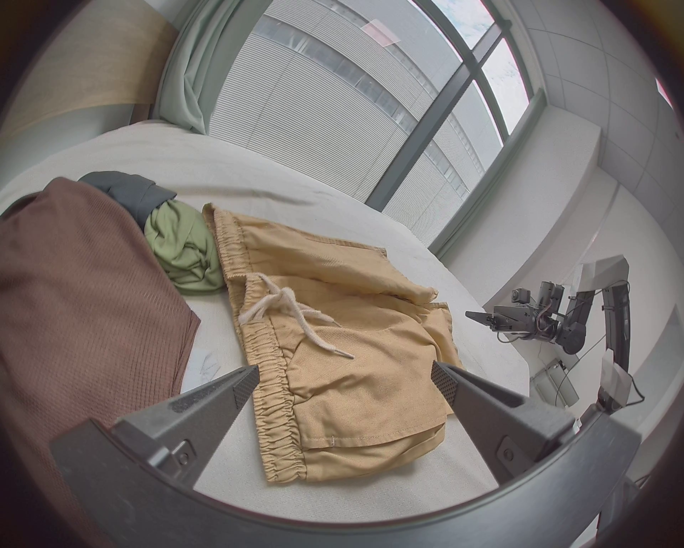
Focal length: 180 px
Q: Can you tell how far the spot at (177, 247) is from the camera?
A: About 14.8 cm.
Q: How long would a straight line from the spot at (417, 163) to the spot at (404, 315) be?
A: About 140.8 cm.
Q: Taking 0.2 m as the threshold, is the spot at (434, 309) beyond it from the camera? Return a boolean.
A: True
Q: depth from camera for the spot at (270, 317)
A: Depth: 17.3 cm.
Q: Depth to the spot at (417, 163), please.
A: The depth is 123.1 cm.
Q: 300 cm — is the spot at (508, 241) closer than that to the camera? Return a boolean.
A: True
